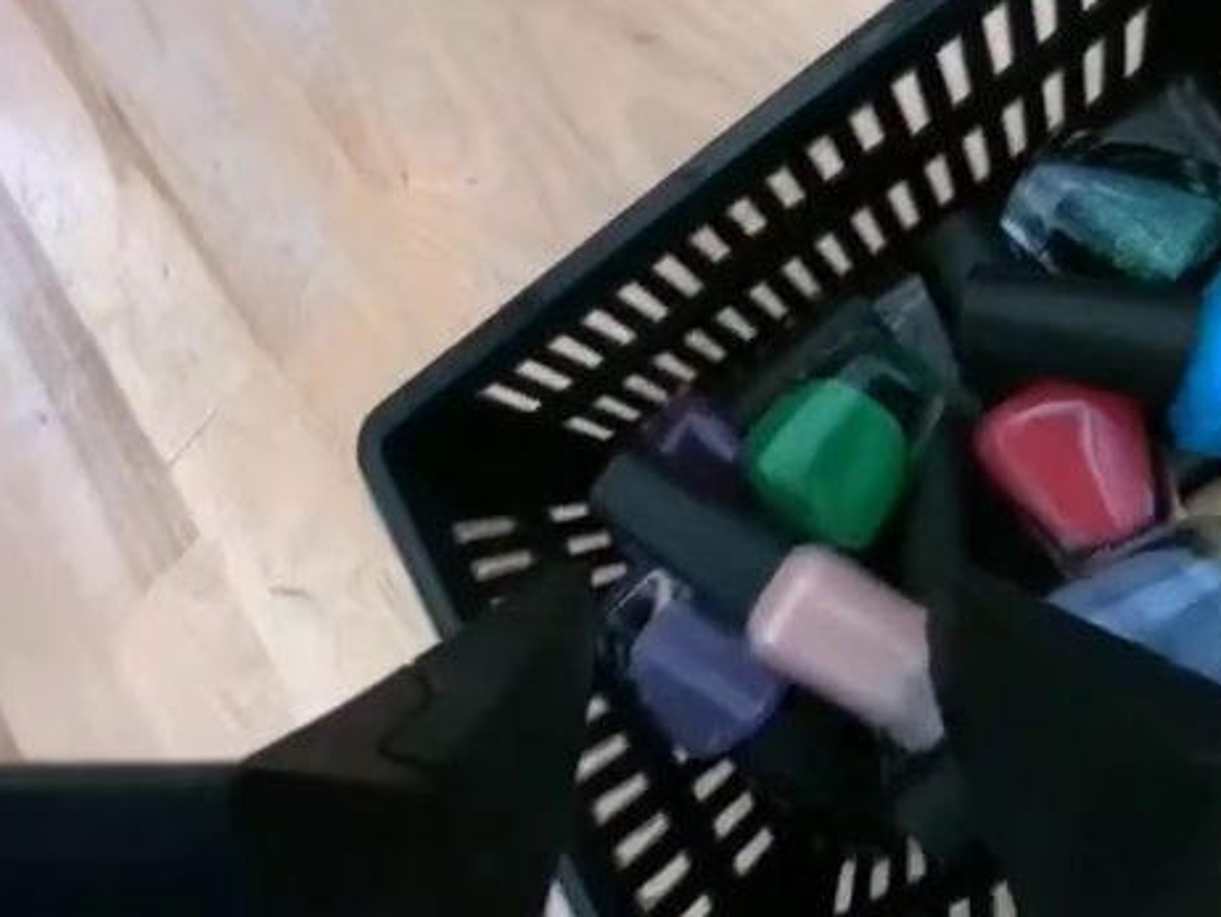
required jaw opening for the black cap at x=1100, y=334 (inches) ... 0.6
